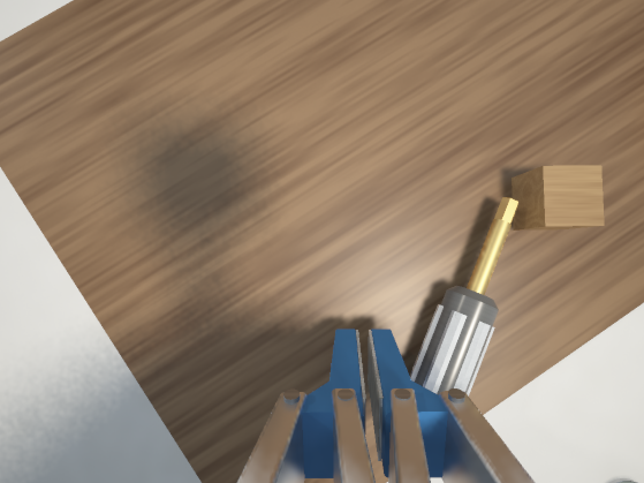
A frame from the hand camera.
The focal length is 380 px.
How far back from the lens is the screwdriver at 464,319, in millimetres? Digits only. 143
Which is the far one, point 378,60 or the block at 559,198? point 378,60
Guess how far point 346,225 is from the lens. Give it in millimetres. Digits only. 165
What depth does the camera see point 227,282 at, in millimetres? Digits only. 163
Quick check: how far is the screwdriver at 464,319 from the block at 559,198, in millimetres? Digits only. 59
If I'm looking through this camera, how far away is point 148,75, in millimetres? Digits only. 166
What's the depth to point 459,77, in millimetres? Digits only. 168
Point 122,157 closer than 75 mm to the lens? Reply YES or NO. NO
